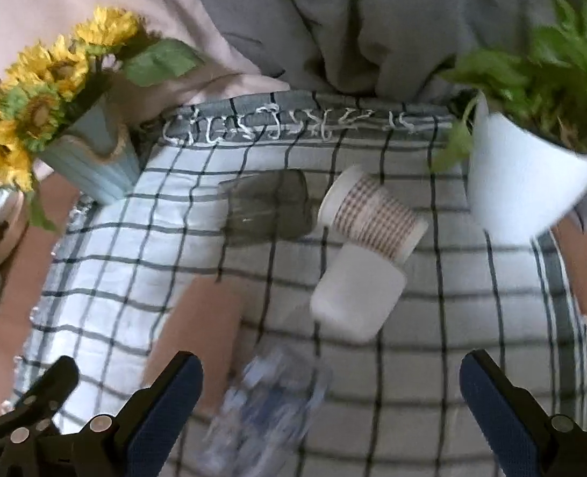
<question>At which pixel can you see a white cup, and how far away, in m?</question>
<answer>(357, 291), 0.26 metres</answer>
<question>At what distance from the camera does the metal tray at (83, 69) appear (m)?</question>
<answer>Metal tray not found</answer>
<question>Point to a green plant, then give the depth in m.</question>
<answer>(567, 75), 0.18 metres</answer>
